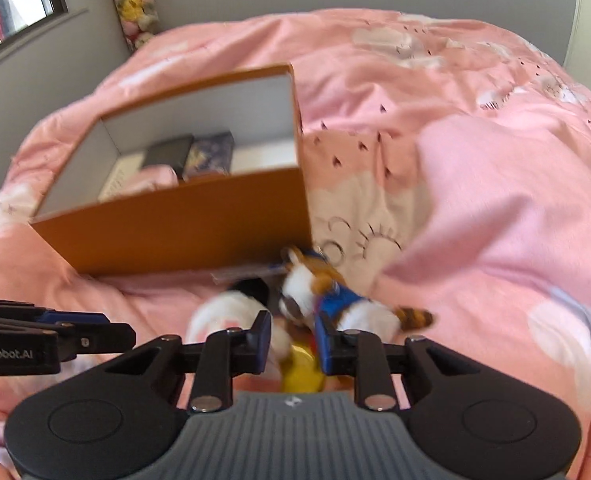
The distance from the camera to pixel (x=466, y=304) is 195 millimetres.
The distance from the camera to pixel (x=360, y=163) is 333 millimetres.
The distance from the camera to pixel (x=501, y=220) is 185 millimetres.
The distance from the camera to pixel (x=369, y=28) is 514 millimetres.
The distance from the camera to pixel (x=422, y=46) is 551 millimetres.
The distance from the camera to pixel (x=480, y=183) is 197 millimetres.
